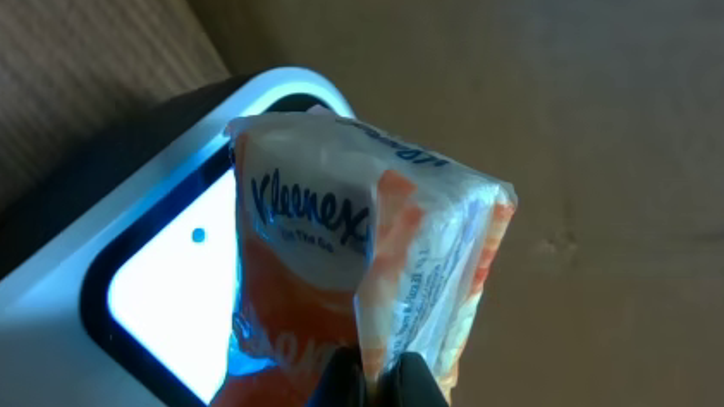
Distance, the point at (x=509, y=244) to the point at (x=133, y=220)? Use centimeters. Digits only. 17.8
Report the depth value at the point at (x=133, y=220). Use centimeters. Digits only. 13.0
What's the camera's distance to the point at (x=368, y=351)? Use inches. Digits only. 3.4
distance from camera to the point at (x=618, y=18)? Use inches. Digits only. 7.0
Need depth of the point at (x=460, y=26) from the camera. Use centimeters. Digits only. 20.3
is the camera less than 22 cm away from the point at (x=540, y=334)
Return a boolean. False
